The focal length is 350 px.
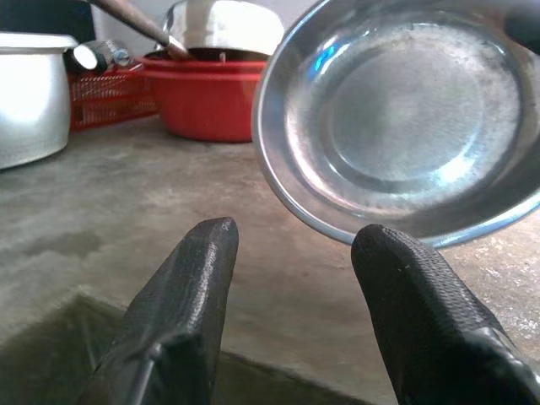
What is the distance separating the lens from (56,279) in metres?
0.187

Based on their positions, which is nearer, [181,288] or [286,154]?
[181,288]

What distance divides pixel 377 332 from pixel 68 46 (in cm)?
41.1

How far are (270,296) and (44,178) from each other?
10.98 inches

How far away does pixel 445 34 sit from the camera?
0.187 m

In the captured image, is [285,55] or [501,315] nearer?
[501,315]

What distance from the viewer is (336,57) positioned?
0.211 m

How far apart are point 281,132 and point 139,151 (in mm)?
273

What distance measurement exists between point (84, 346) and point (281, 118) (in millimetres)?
173

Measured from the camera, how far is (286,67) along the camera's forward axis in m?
0.210

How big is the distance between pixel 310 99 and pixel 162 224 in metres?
0.137

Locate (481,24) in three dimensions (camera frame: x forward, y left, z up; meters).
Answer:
(0.177, -0.108, 0.093)

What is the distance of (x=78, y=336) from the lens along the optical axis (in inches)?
7.17

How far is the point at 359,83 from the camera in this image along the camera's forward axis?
20.9cm

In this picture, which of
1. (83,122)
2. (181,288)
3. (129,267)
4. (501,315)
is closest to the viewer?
(181,288)

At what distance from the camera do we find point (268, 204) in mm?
285

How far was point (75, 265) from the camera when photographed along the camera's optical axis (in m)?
0.200

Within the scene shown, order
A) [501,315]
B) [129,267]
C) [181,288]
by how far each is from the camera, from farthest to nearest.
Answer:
[129,267] → [501,315] → [181,288]

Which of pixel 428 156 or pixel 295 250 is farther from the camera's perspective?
pixel 295 250

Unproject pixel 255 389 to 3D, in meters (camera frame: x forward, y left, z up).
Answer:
(0.146, 0.008, -0.081)

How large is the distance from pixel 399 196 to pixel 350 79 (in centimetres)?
7.9

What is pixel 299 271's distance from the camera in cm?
19.7

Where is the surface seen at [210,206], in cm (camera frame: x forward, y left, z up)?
(27.9, 5.1, -0.4)
